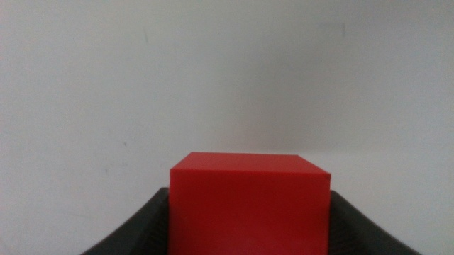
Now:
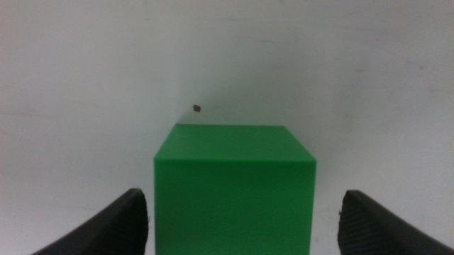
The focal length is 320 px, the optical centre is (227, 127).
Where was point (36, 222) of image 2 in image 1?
out of view
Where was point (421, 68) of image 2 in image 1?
out of view
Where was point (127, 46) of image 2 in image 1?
[433, 199]
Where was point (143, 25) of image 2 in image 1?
[446, 184]
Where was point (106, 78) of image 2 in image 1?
[417, 224]
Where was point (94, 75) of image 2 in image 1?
[408, 222]
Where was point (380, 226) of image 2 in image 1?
on the gripper
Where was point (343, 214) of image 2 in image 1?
on the gripper
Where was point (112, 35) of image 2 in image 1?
[422, 192]
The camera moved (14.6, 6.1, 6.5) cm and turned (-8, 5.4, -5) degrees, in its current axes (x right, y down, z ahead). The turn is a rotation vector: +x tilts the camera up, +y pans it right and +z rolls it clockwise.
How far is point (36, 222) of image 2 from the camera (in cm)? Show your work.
Same point in image 1: out of view, so can't triangulate
Depth ≈ 15.9 cm
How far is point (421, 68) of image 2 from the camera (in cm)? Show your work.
Same point in image 1: out of view, so can't triangulate
Depth ≈ 14.7 cm
